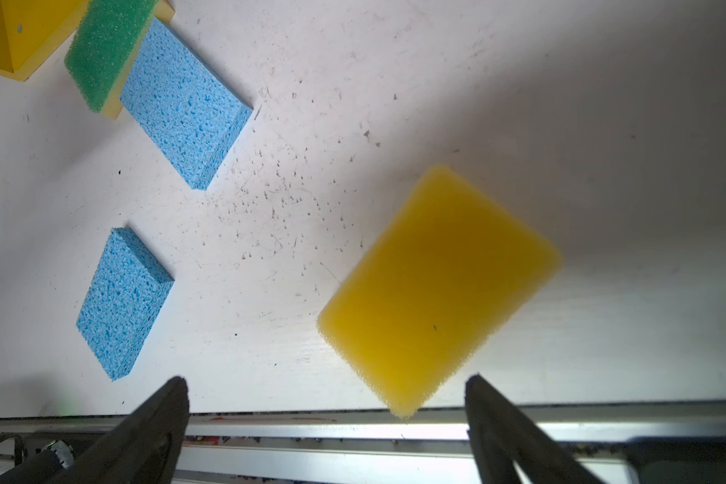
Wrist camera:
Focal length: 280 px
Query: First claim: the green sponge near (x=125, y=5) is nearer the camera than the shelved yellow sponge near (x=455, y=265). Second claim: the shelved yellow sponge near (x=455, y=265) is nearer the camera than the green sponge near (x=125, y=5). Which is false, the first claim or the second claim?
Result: the first claim
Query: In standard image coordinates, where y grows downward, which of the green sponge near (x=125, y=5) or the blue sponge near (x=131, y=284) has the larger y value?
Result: the blue sponge
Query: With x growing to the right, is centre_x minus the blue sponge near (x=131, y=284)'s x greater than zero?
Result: yes
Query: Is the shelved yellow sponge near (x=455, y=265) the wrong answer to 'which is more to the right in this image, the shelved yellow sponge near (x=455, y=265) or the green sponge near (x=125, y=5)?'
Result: no
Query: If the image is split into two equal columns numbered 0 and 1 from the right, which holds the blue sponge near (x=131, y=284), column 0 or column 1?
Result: column 1
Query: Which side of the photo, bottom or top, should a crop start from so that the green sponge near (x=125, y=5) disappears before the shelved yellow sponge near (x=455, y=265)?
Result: top
